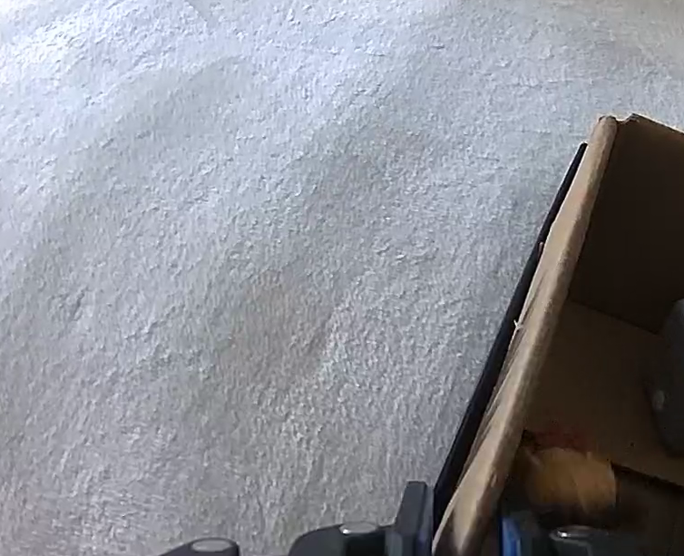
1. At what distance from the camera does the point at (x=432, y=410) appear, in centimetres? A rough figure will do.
24 centimetres
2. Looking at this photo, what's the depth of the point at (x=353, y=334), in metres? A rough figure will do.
0.27 metres
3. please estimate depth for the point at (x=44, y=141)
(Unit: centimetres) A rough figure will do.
36 centimetres
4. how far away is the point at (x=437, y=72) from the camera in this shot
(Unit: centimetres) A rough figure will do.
41 centimetres
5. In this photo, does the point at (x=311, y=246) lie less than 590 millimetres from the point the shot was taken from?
yes
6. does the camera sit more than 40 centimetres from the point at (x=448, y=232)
no
